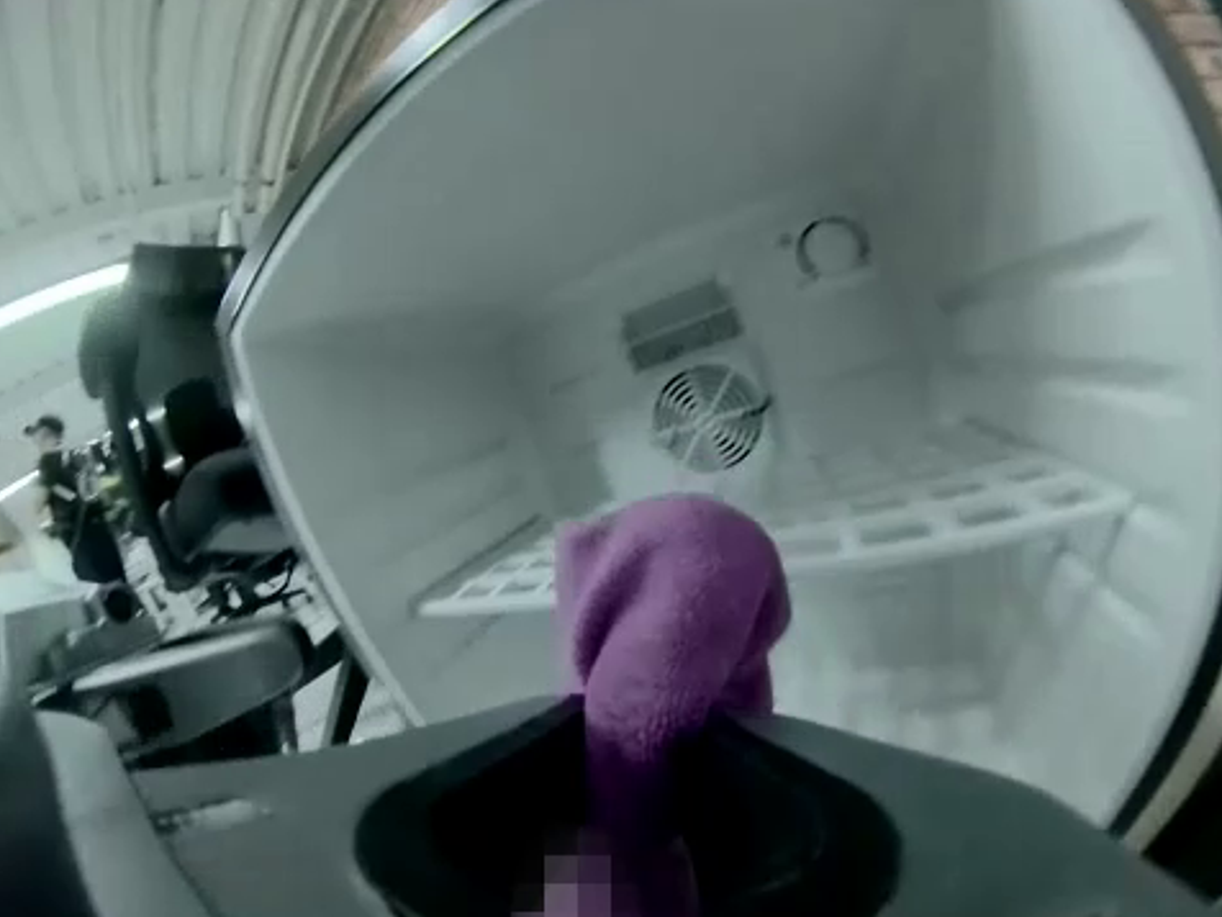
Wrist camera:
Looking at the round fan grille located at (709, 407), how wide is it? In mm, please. 80 mm.
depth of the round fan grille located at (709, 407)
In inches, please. 10.7 in.
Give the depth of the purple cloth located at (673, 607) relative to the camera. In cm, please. 8.8 cm.
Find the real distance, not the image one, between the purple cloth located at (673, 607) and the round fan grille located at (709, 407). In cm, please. 21.1 cm.
